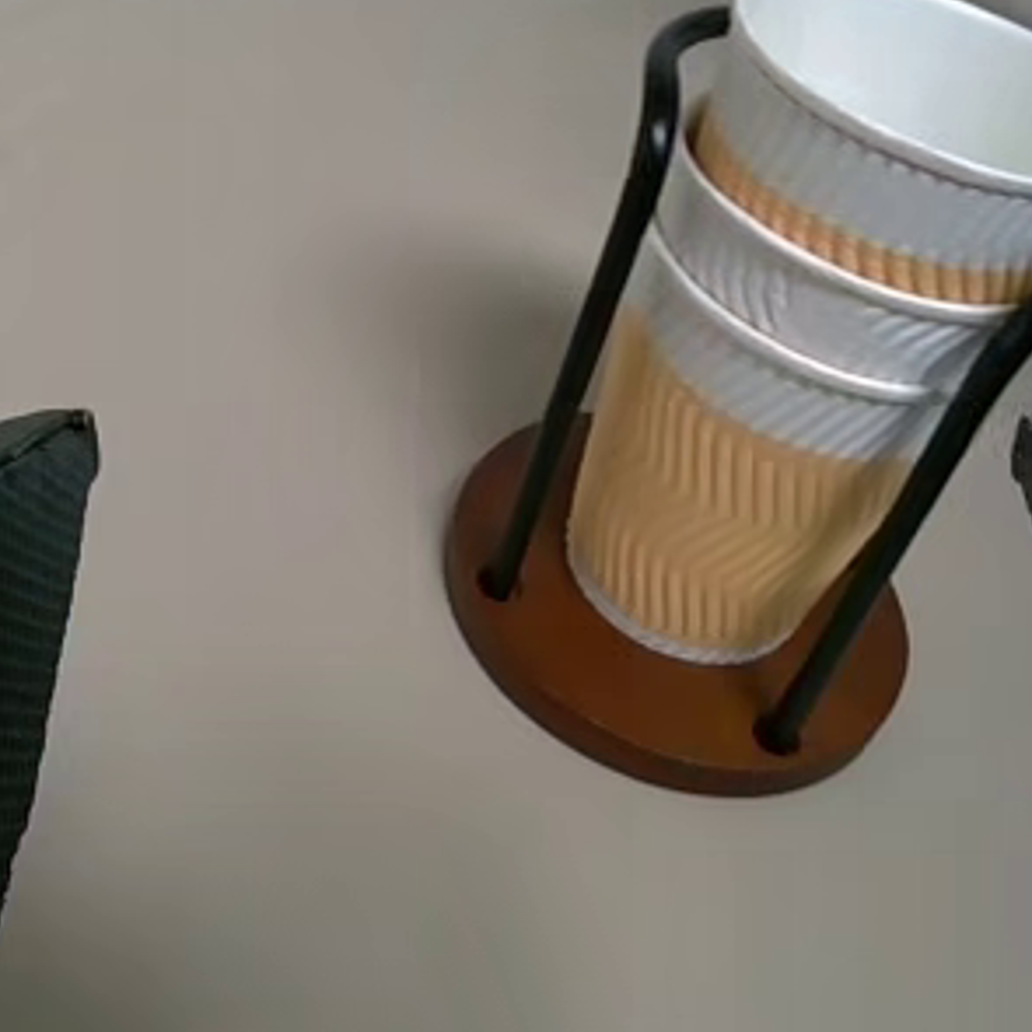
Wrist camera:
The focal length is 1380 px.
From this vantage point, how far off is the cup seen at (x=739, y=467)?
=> The camera sees the cup seen at (x=739, y=467) at a depth of 10 in.
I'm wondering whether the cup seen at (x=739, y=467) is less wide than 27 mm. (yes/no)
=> no
